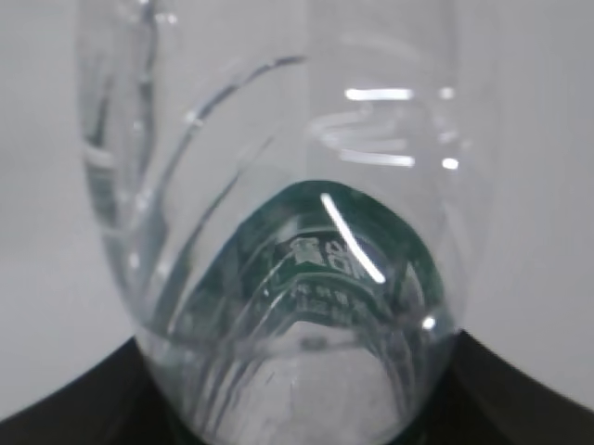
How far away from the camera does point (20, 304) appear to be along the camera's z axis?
1.047 feet

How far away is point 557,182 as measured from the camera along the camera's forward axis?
0.347 metres

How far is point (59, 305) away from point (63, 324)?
0.017 m

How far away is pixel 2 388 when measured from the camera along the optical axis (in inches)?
12.24

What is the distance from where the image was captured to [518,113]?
34.5 cm

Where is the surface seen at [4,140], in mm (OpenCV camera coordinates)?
(-184, -41, 286)

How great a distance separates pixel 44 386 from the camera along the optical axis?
1.149 feet

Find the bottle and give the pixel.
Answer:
(297, 233)

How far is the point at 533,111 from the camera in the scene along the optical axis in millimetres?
344

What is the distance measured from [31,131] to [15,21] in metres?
0.068

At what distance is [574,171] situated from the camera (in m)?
0.346

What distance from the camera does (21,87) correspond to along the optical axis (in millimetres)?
291

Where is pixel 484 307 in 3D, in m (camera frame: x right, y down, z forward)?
(0.141, 0.077, 0.348)

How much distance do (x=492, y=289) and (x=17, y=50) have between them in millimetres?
366

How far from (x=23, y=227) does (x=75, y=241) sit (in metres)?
0.058
